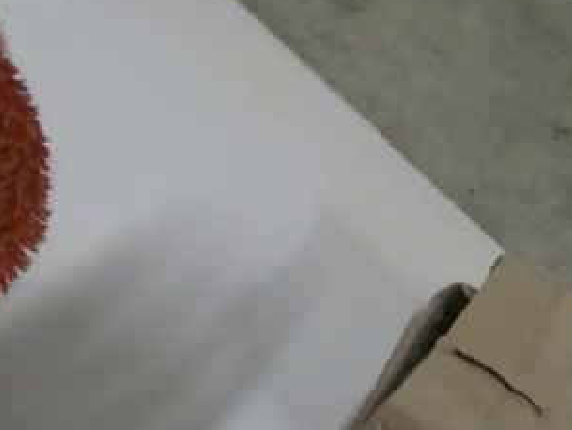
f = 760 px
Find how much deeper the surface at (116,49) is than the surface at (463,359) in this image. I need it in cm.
14.1 cm.
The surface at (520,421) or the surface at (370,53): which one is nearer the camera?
The surface at (520,421).
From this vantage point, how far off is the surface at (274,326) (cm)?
39.5 cm.
